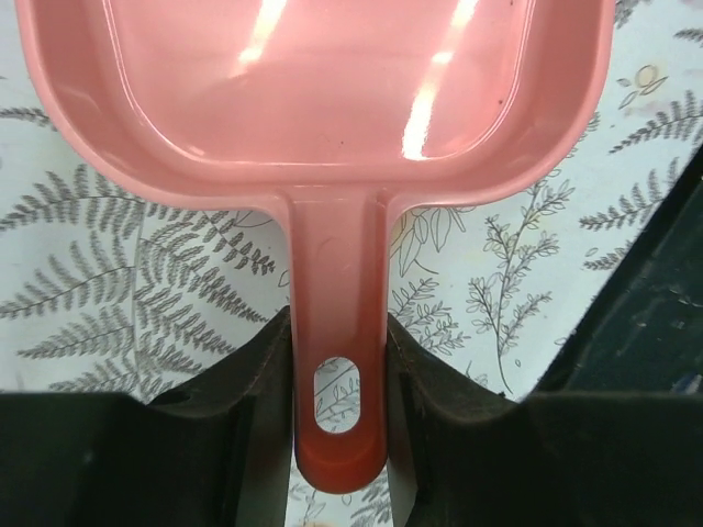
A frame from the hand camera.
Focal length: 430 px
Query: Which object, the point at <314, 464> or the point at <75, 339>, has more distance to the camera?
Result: The point at <75, 339>
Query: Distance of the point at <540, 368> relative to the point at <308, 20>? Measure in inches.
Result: 6.8 in
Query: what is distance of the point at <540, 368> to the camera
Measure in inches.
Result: 7.8 in
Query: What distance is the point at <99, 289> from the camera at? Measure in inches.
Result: 6.2 in
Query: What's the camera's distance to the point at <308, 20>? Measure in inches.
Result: 5.0 in
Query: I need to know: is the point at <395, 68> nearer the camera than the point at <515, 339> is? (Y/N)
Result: Y
